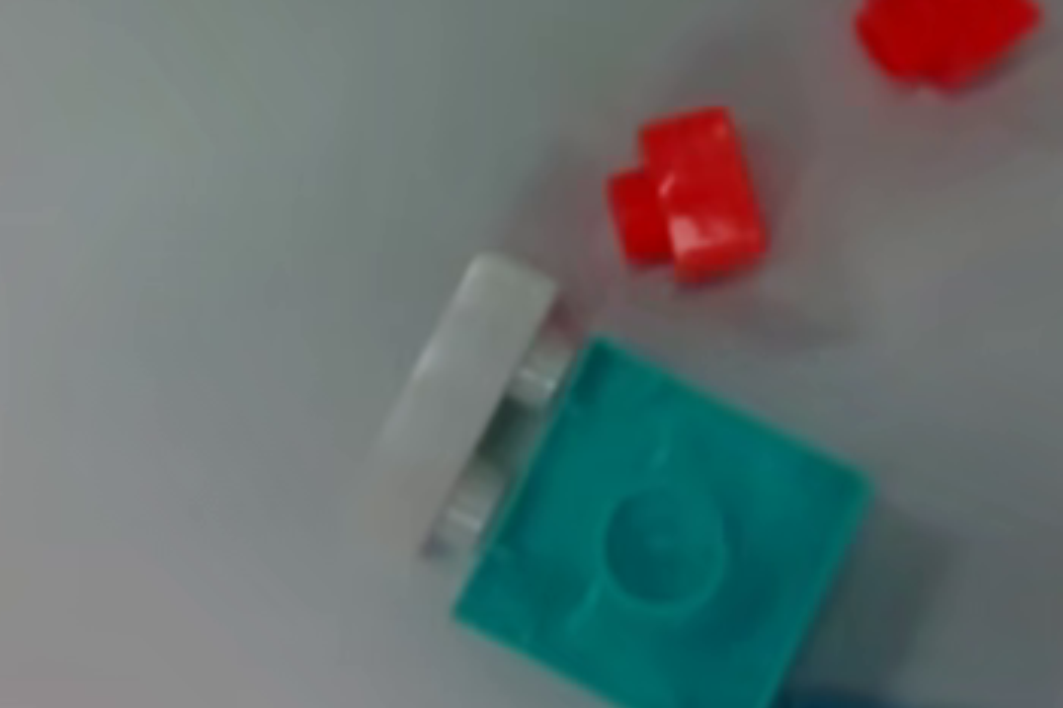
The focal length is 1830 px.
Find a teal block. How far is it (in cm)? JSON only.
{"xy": [666, 548], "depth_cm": 18.6}
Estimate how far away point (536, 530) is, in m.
0.186
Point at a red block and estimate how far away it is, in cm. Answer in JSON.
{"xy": [943, 13], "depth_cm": 19.1}
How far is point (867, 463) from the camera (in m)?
0.196
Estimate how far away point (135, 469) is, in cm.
19.6
